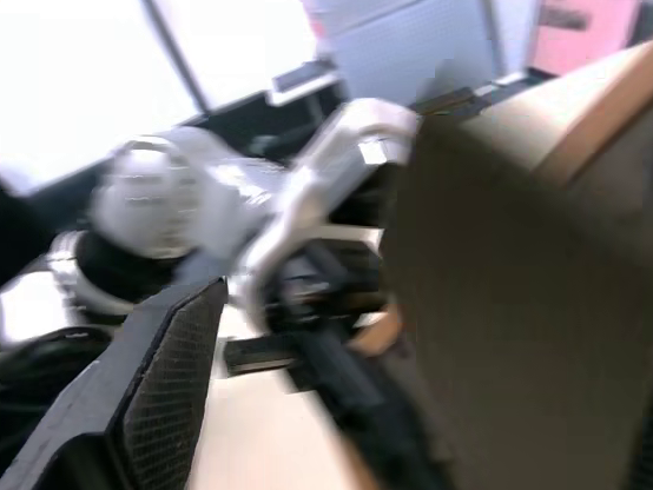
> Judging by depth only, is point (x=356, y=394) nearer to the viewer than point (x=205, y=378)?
No
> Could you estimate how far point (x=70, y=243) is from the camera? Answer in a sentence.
Its depth is about 11.0 inches.
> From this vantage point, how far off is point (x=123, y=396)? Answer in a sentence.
It's roughly 2.4 inches from the lens.
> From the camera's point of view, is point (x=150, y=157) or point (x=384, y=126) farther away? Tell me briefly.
Looks like point (x=150, y=157).
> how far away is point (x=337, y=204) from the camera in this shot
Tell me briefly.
6.6 inches from the camera.
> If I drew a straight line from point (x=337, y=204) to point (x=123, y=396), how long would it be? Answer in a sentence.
They're about 4.6 inches apart.
